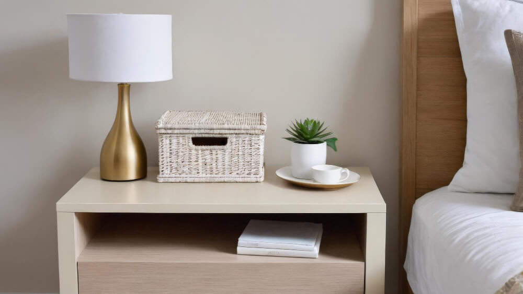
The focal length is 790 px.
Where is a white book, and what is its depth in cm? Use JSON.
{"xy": [281, 250], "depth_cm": 189.1}
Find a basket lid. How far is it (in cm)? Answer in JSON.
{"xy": [212, 120], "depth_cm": 200.3}
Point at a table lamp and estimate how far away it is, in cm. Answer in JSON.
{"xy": [122, 67], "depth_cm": 191.1}
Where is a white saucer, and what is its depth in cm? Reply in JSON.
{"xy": [314, 183], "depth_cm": 194.1}
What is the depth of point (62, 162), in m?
2.253
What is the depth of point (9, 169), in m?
2.253
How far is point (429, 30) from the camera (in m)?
2.105
